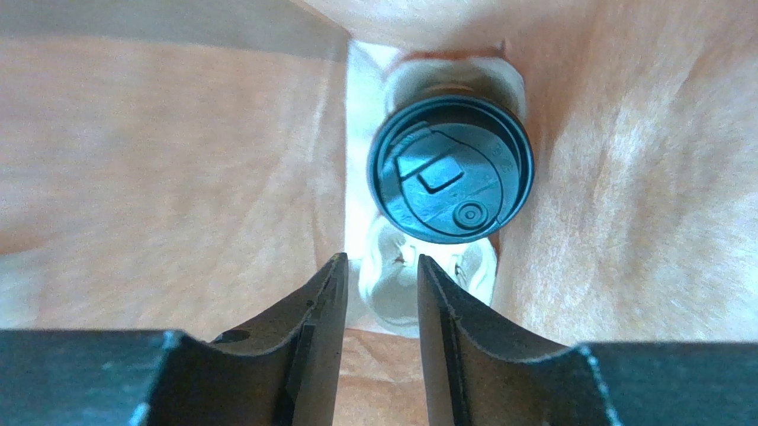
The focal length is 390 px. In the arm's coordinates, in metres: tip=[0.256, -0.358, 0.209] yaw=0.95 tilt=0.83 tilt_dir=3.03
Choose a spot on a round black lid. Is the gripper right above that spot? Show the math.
Round black lid: pixel (451, 161)
Where the gripper would land: (450, 229)
Gap right in the image: about 0.002 m
Gap up in the image: about 0.038 m
Image right, in the arm's axes = (cos(yaw), sin(yaw)) = (cos(0.95), sin(0.95)) = (0.582, 0.813)
Image up, in the arm's axes = (-sin(yaw), cos(yaw)) = (-0.813, 0.582)
Move = gap right * image right + gap up * image up = 0.002 * (0.582, 0.813) + 0.038 * (-0.813, 0.582) = (-0.030, 0.024) m
Target = tip + move = (0.256, -0.358) + (-0.030, 0.024) = (0.226, -0.334) m
Length of the move = sqrt((-0.030)^2 + 0.024^2) = 0.038 m
Lined up (within 0.02 m)? 0.038 >= 0.02, so no
